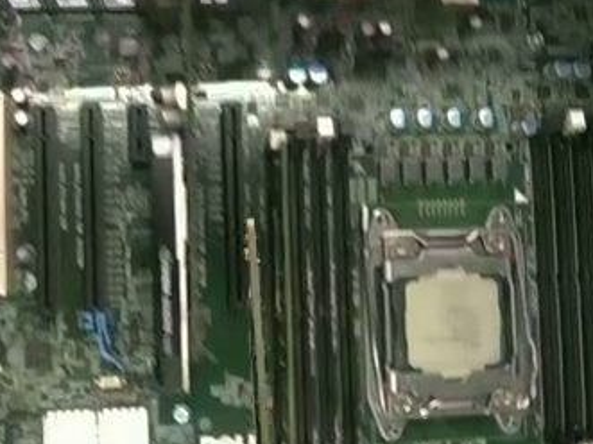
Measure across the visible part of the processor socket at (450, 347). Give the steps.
Actual size ~ 8.3 cm
Edges: (449, 230), (452, 416)
Size in the image = sqrt((452 - 449)**2 + (416 - 230)**2) = 186 px
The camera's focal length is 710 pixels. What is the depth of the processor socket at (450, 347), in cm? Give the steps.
Depth = focal length * actual size / size in the image = 710 * 8.3 / 186 = 31.7 cm
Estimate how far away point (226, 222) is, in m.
0.312
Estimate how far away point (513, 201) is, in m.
0.326
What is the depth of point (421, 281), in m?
0.314
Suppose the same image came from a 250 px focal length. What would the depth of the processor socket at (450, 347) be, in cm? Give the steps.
Depth = focal length * actual size / size in the image = 250 * 8.3 / 186 = 11.2 cm
